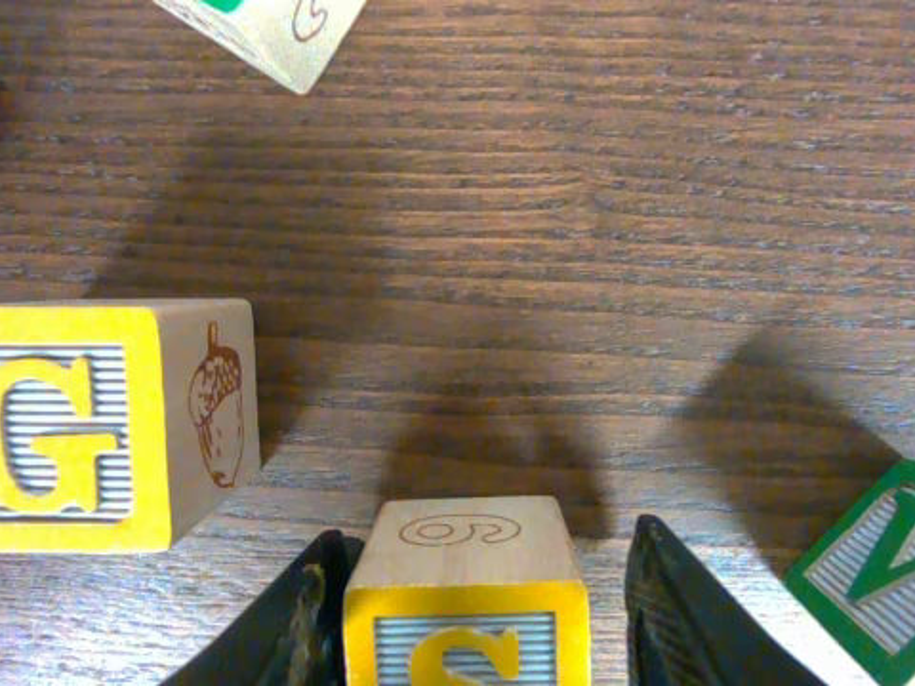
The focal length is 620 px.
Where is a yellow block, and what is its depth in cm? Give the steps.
Position in the image: (88, 399)
Edge pixels: (81, 302), (91, 551)
Span in the image = √((91 − 81)² + (551 − 302)²) = 249 px
Actual span ≈ 3.2 cm
Distance = focal length × actual span / span in the image = 620 × 3.2 / 249 = 8.0 cm
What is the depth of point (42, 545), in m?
0.08
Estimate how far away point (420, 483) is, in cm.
10.9
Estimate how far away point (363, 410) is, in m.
0.11
